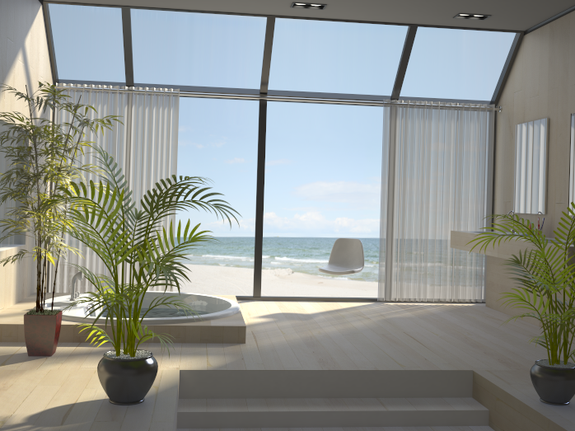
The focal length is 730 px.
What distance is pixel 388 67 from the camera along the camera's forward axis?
1762cm

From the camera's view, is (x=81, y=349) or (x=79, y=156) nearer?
(x=81, y=349)

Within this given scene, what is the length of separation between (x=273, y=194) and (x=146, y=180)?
417 inches

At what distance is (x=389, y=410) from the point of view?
14.1ft

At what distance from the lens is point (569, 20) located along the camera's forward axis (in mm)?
6189

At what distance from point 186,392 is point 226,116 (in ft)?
44.8

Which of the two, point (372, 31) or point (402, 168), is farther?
point (372, 31)

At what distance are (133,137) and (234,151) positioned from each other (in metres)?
10.5

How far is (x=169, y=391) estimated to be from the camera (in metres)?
3.92

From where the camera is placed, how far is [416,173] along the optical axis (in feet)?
24.7

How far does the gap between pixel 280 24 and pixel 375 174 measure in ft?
14.2

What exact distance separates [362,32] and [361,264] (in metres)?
11.7

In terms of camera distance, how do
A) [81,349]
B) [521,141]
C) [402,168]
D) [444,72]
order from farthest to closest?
1. [444,72]
2. [402,168]
3. [521,141]
4. [81,349]

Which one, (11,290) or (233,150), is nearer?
(11,290)

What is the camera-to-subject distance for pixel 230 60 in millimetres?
17566

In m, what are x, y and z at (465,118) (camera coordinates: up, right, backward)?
(1.02, 1.86, -7.60)

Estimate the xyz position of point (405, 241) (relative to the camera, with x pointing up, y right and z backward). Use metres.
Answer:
(-0.27, 1.22, -7.55)

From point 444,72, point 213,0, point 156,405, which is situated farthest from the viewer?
point 444,72

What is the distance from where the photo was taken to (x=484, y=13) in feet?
21.1

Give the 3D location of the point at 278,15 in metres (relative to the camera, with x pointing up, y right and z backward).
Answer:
(1.87, -0.08, -6.74)

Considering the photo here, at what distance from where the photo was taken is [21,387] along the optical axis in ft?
12.9

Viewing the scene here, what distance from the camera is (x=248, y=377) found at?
14.6ft

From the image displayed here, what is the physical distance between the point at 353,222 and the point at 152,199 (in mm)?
14196
